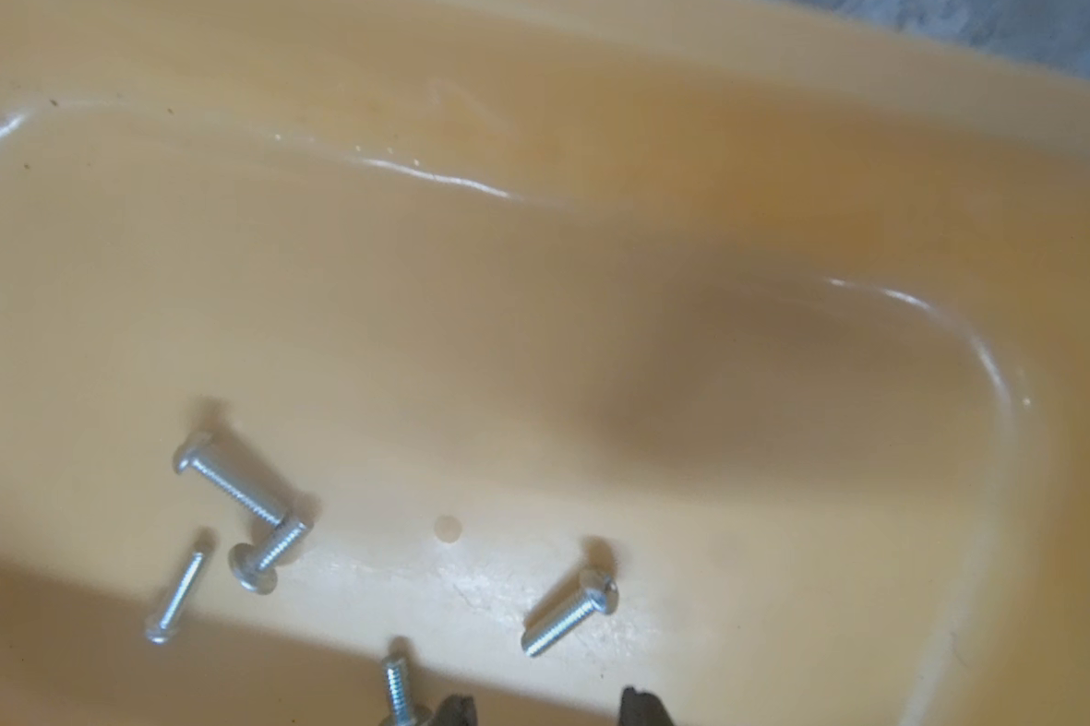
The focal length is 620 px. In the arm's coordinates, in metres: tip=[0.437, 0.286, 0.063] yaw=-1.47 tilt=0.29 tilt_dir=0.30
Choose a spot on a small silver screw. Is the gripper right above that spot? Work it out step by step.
Small silver screw: pixel (595, 598)
Going straight down, the gripper lands at: (562, 584)
Error right in the picture ≈ 0.007 m
Error up in the picture ≈ -0.002 m
Picture right, in the arm's axes = (cos(yaw), sin(yaw)) = (cos(-1.47), sin(-1.47)) = (0.101, -0.995)
Picture up, in the arm's axes = (-sin(yaw), cos(yaw)) = (0.995, 0.101)
Move = error right × picture right + error up × picture up = 0.007 × (0.101, -0.995) + (-0.002) × (0.995, 0.101) = (-0.001, -0.007) m
Target = tip + move = (0.437, 0.286) + (-0.001, -0.007) = (0.436, 0.279) m
Distance to move = √((-0.001)² + (-0.007)²) = 0.007 m
Lined up (within 0.02 m)? 0.007 < 0.02, so yes
